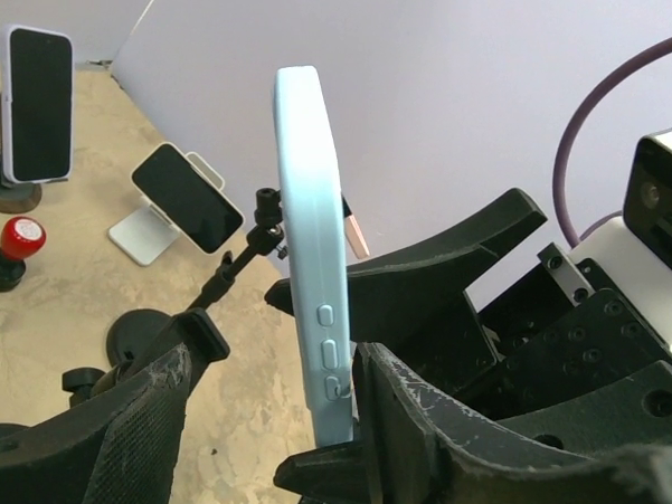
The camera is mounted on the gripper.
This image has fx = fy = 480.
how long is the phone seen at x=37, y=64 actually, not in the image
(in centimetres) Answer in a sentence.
The true length of the phone seen at x=37, y=64, not its pixel size, is 14.9 centimeters.
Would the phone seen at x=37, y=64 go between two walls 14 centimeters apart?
yes
